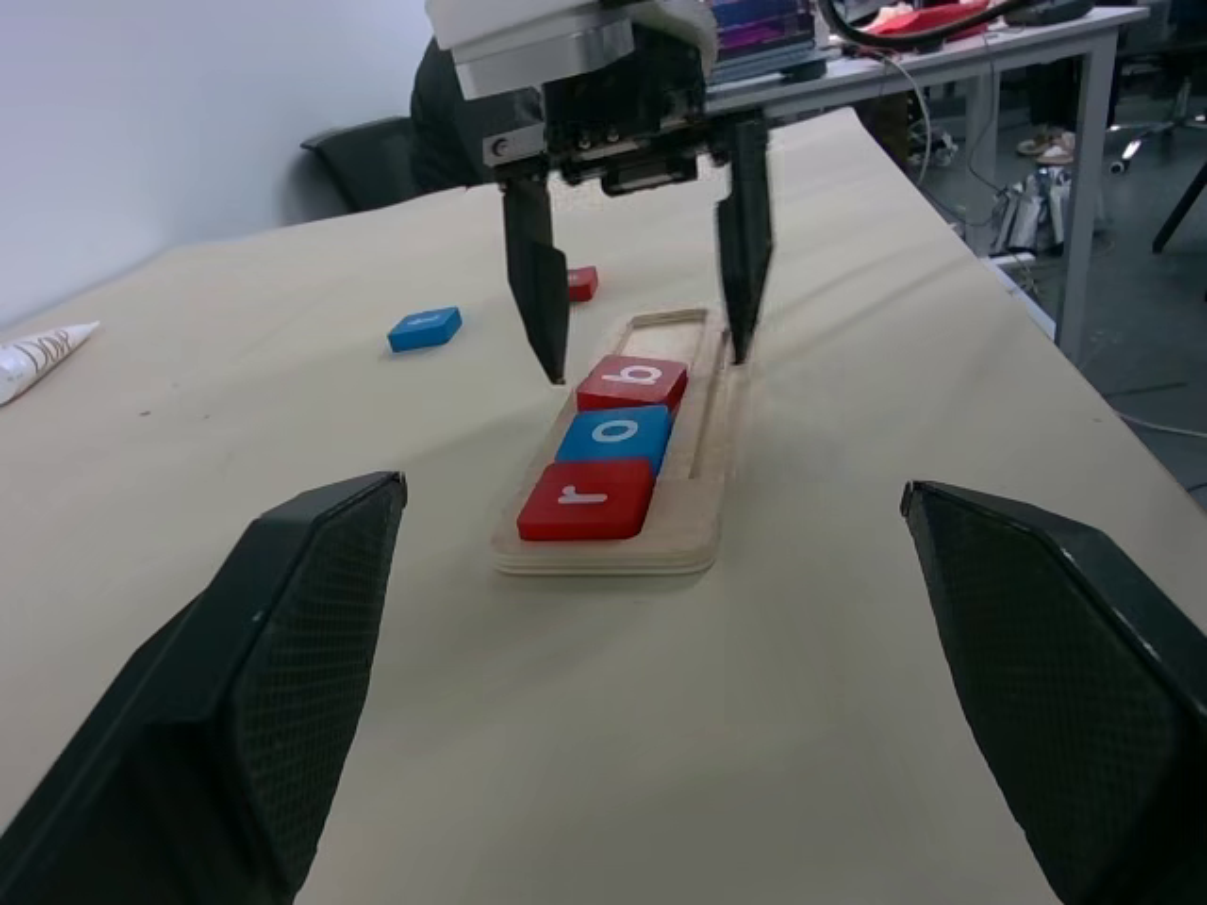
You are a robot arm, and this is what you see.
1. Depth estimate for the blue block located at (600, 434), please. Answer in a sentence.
I'd estimate 22.8 cm.
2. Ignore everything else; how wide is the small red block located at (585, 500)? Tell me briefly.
About 3.4 cm across.
